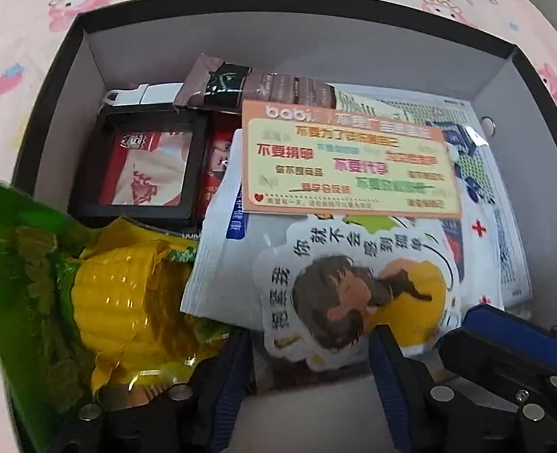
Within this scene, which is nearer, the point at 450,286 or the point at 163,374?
the point at 163,374

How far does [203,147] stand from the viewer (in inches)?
6.12

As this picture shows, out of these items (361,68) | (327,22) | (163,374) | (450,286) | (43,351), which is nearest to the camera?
(43,351)

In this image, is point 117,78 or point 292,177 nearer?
point 292,177

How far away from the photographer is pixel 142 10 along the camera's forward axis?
0.131 m

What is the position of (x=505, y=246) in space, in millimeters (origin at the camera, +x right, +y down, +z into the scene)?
(156, 11, 178)

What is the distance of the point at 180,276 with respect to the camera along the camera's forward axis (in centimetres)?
11.6

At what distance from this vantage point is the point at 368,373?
0.111m

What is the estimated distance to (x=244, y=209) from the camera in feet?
0.398

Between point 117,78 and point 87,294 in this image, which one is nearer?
point 87,294

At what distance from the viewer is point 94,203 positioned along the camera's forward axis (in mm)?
150

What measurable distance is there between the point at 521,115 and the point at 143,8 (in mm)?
258

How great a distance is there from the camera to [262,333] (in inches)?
4.36

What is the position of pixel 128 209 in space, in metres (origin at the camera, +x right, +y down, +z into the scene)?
(-0.072, -0.009, 0.141)

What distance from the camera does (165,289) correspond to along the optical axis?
107 mm

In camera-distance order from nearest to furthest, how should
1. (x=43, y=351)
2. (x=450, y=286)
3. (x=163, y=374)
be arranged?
(x=43, y=351), (x=163, y=374), (x=450, y=286)

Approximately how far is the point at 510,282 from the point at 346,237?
13.8cm

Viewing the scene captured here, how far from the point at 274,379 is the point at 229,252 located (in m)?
0.051

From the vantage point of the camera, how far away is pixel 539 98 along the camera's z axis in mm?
155

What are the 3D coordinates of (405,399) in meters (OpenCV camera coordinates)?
(0.033, 0.046, 0.070)

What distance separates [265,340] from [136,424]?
5.6 cm

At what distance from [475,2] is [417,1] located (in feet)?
0.479

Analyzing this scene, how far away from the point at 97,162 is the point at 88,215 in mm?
35
